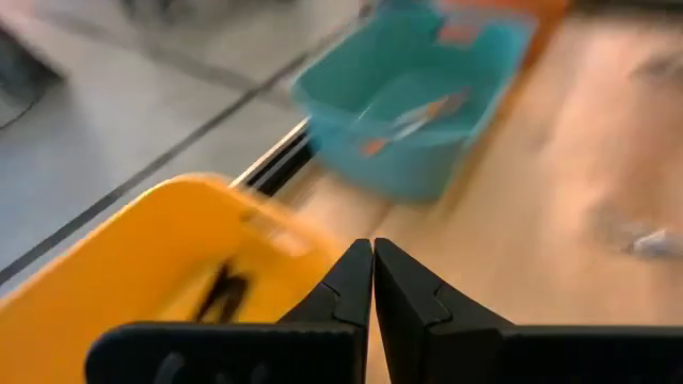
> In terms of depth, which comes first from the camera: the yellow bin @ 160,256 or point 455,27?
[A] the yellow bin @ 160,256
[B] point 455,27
[A] the yellow bin @ 160,256
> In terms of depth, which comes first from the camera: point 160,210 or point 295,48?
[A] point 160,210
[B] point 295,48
[A] point 160,210
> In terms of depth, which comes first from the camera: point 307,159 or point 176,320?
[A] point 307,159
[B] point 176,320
[B] point 176,320
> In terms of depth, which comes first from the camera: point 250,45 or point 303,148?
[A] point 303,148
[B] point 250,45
[A] point 303,148
